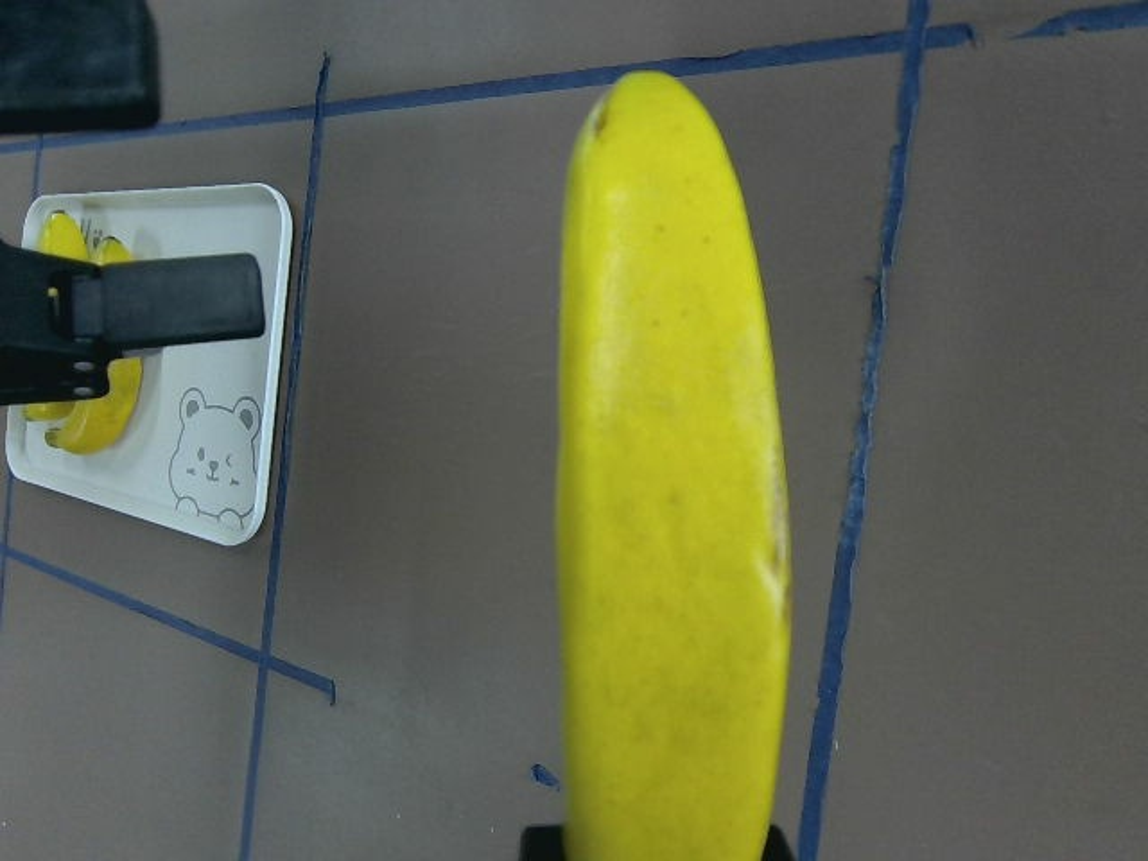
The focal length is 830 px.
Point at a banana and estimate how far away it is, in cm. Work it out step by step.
Position in the image: (671, 465)
Edges: (559, 469), (783, 464)
Size in pixels = √((783 - 559)² + (469 - 464)²) = 224 px
Physical size ≈ 2.9 cm
Distance = focal length × physical size / size in pixels = 830 × 2.9 / 224 = 10.7 cm
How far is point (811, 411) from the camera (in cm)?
39.8
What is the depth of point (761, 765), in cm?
10.6
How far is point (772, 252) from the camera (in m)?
0.410
